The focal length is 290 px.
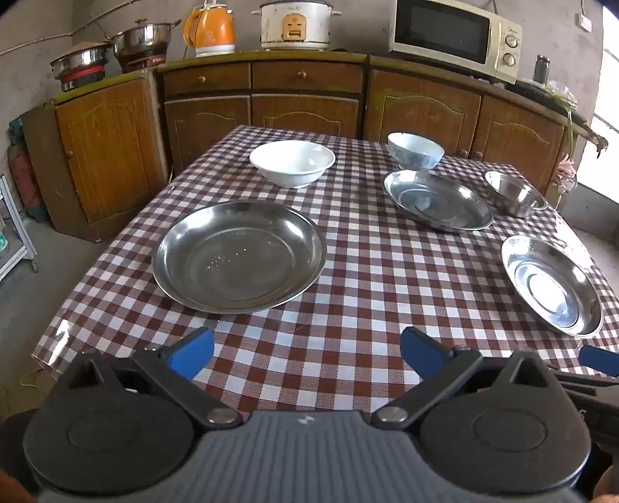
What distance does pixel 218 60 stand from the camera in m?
0.774

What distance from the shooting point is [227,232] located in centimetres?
39.7

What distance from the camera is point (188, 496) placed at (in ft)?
0.112

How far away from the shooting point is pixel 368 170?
573mm

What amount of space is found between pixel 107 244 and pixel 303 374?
3.967ft

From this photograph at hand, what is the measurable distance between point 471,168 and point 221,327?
0.724 m

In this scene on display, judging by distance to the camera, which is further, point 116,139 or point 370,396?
point 116,139

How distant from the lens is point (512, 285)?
0.333 metres

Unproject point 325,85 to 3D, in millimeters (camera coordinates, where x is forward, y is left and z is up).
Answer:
(798, -54, 570)

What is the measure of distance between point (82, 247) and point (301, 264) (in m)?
1.234

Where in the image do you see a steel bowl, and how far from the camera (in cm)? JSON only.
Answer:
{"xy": [514, 193], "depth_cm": 53.1}

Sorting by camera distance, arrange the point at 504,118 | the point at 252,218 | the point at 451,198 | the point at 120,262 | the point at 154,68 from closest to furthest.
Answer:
the point at 120,262, the point at 252,218, the point at 451,198, the point at 504,118, the point at 154,68

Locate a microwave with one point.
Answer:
[457, 35]

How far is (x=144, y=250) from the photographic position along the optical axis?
13.77 inches

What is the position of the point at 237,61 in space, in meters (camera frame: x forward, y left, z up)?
(0.776, 0.240, 0.679)

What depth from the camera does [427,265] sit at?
362 mm

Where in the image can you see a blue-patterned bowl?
(416, 150)

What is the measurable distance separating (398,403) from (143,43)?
141.0cm

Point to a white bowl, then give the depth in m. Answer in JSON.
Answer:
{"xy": [292, 163], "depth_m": 0.534}

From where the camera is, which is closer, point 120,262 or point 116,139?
point 120,262

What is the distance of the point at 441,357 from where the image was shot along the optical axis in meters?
0.096
